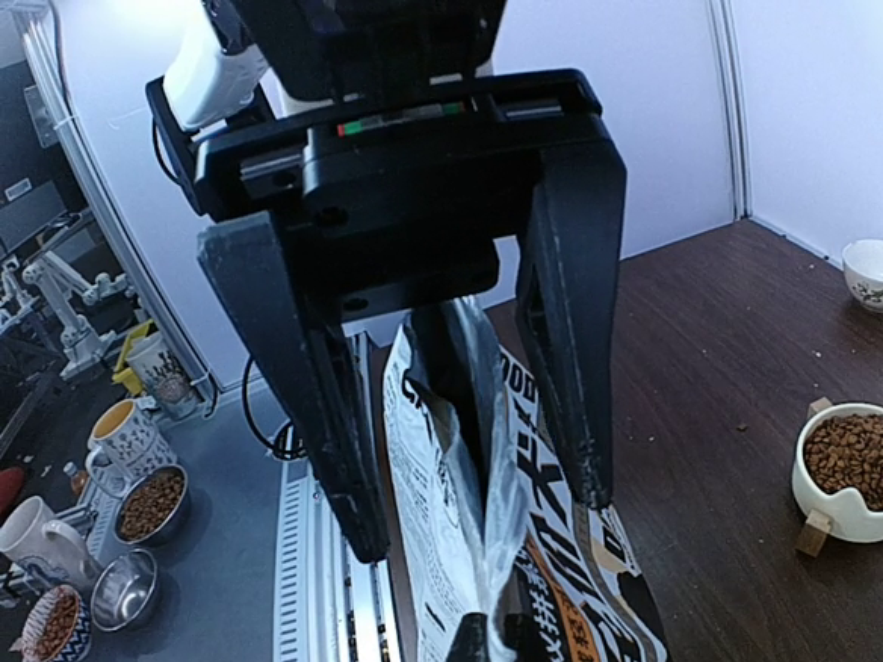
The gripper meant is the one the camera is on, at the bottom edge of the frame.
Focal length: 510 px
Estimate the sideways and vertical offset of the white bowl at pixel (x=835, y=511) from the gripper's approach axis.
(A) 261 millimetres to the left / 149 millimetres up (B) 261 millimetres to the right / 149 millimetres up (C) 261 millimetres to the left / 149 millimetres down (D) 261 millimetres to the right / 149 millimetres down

(D) 261 millimetres to the right / 149 millimetres down

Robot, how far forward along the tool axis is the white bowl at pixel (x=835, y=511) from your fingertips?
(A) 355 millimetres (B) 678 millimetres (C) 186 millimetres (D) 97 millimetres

(C) 186 millimetres

